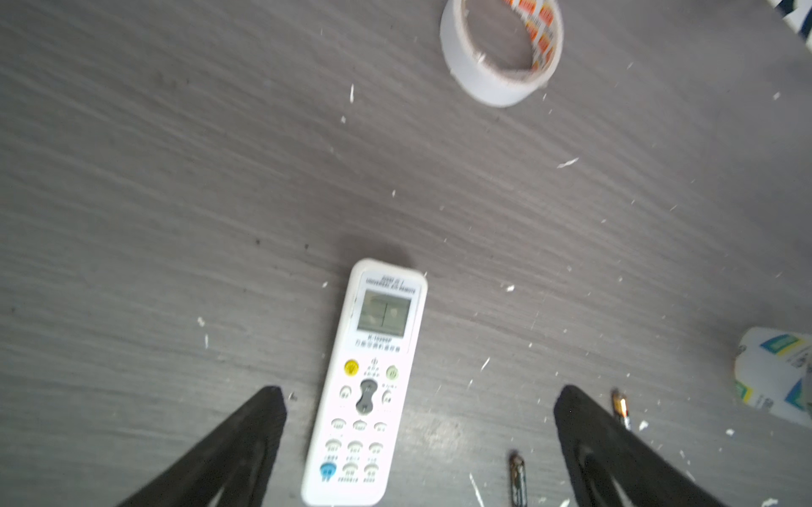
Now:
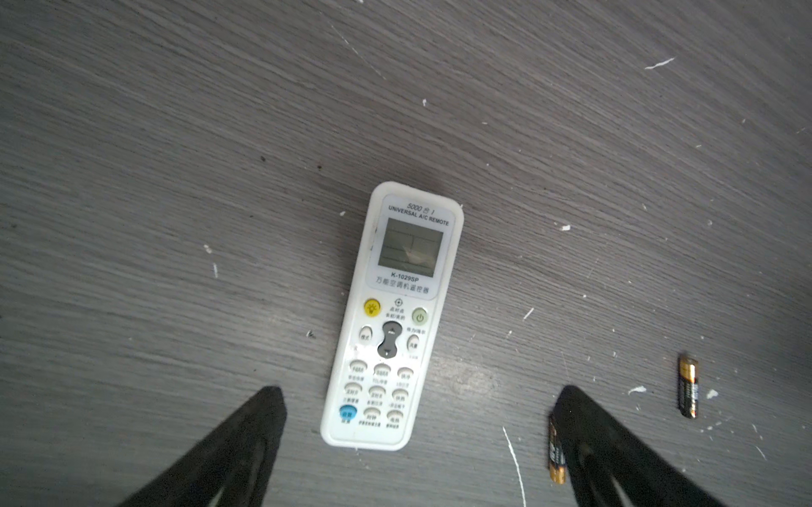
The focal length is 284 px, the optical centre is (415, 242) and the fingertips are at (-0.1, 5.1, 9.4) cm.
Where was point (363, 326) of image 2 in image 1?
[343, 386]
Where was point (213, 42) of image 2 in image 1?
[222, 150]
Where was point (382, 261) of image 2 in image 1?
[360, 326]
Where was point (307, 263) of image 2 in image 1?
[292, 330]
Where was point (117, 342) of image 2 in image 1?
[99, 419]
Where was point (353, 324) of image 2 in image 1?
[334, 384]
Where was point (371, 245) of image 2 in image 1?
[351, 312]
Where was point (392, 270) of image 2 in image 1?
[368, 333]
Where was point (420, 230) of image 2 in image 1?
[392, 298]
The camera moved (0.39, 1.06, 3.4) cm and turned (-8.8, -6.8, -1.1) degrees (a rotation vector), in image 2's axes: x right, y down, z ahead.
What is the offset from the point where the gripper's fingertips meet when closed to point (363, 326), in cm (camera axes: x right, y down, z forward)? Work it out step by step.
Same point in image 1: (343, 386)
Lens distortion: small
Without the rotation = (343, 386) rotated by (8.8, 6.8, 1.1) degrees = (379, 331)
Shift in x = 379 - 363 = 16 px
Pixels from centre = 379 - 415 = -36 px
Depth = (focal length * move right - pixels from centre * move ahead) / shift = (284 * 0.39 - (-36) * 3.4) / 16 = (110.76 - (-122.4)) / 16 = 233.16 / 16 = 14.6 cm
Right of the camera: about -2.7 cm
Down from the camera: about 4.1 cm
Offset = (right, down, depth) - fingertips = (-2.7, 4.1, 14.6) - (-0.1, 5.1, 9.4) = (-2.6, -1.0, 5.2) cm
Would the fingertips close on that exact spot? no
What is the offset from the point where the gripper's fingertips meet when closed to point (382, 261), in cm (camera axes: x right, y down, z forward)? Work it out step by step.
Same point in image 1: (360, 326)
Lens distortion: small, but non-square pixels can throw off triangulation
Estimated depth: about 14.1 cm
Right of the camera = (x - centre x) * depth / focal length = (382 - 415) * 14.1 / 284 = -1.6 cm
Down from the camera = (y - centre y) * depth / focal length = (261 - 242) * 14.1 / 284 = 0.9 cm
Offset = (right, down, depth) - fingertips = (-1.6, 0.9, 14.1) - (-0.1, 5.1, 9.4) = (-1.5, -4.2, 4.7) cm
Would the fingertips close on that exact spot? no
